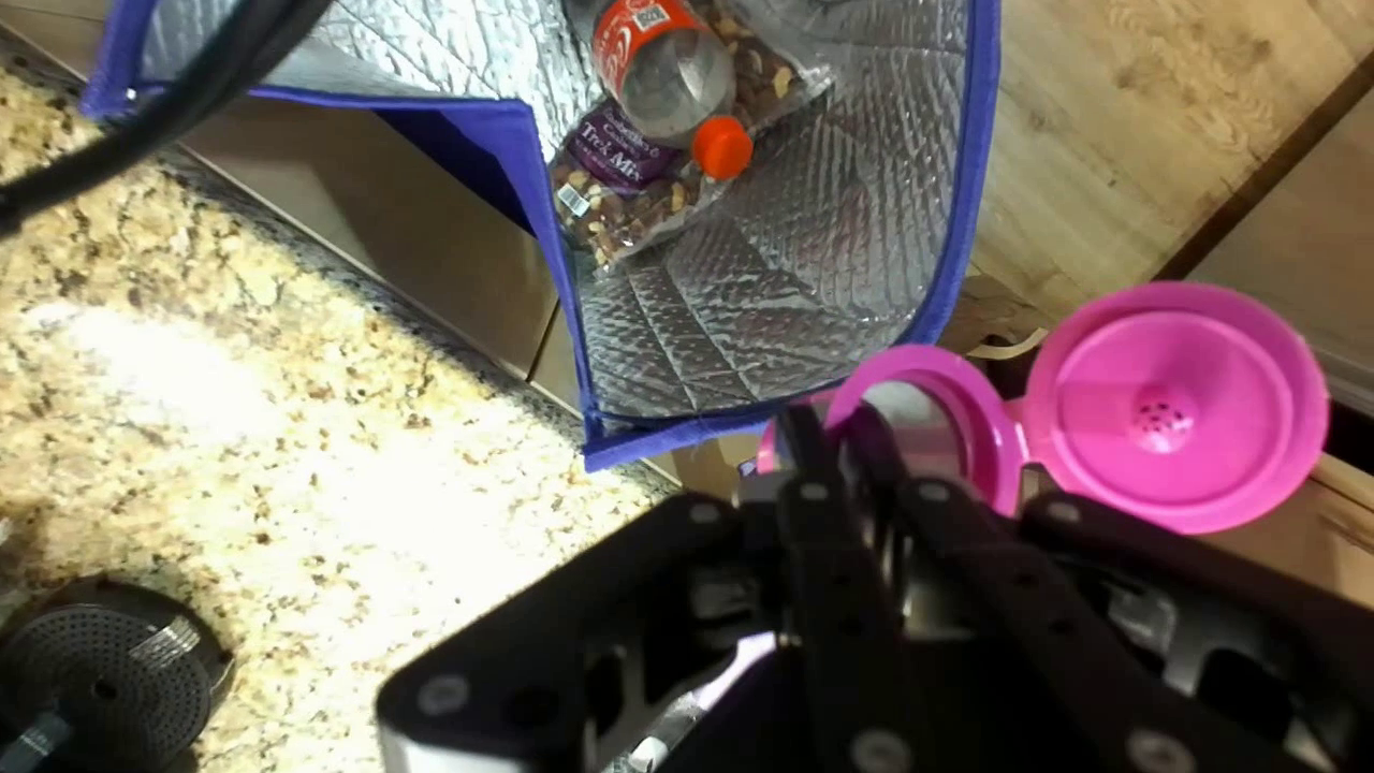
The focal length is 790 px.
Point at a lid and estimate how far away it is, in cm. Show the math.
Position in the image: (722, 146)
Edge pixels: (700, 125), (743, 168)
Size in the image = sqrt((743 - 700)^2 + (168 - 125)^2) = 61 px
Actual size: about 3.3 cm
Distance from the camera = focal length * actual size / size in the image = 790 * 3.3 / 61 = 42.7 cm
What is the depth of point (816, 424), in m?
0.16
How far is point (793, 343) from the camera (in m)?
0.40
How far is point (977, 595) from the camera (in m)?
0.10
